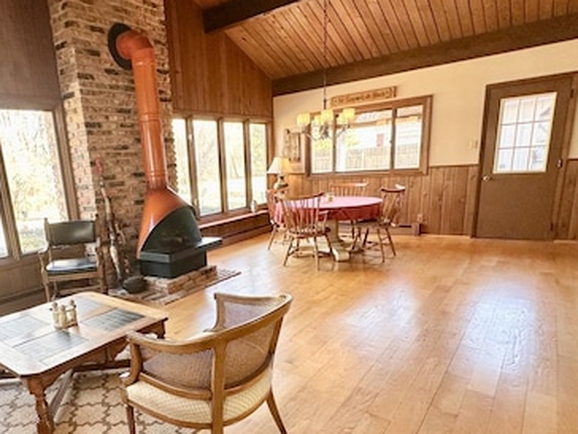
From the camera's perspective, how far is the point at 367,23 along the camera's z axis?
20.8ft

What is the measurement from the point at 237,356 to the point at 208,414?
0.26 m

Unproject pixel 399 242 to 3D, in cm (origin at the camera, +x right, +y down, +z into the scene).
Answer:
(151, 44, 651)

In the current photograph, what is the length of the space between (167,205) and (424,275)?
2819 mm

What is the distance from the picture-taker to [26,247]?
12.2ft

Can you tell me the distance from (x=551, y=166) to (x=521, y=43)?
5.24 ft

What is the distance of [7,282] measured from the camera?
11.4 ft

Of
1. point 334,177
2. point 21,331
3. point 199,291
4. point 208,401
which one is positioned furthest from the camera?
point 334,177

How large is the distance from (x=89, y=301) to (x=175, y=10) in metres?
4.48

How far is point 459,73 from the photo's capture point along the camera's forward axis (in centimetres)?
664

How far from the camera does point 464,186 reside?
670 centimetres

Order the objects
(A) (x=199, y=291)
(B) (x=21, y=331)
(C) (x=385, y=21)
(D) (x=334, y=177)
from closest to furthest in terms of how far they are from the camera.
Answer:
(B) (x=21, y=331), (A) (x=199, y=291), (C) (x=385, y=21), (D) (x=334, y=177)

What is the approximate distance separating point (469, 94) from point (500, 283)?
322 cm

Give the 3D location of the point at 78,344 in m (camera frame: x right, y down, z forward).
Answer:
(-1.15, 0.69, 1.95)

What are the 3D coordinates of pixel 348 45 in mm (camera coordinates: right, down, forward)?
(743, -2475, 6838)

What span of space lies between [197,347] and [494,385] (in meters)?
1.87

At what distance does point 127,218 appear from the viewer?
14.4 ft

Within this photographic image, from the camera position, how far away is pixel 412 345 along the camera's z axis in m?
2.93

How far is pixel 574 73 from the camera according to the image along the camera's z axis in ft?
20.1

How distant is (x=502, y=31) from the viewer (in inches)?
250

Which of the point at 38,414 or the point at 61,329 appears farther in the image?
the point at 61,329

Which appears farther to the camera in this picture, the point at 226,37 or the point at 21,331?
the point at 226,37

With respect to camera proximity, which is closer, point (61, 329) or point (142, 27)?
point (61, 329)
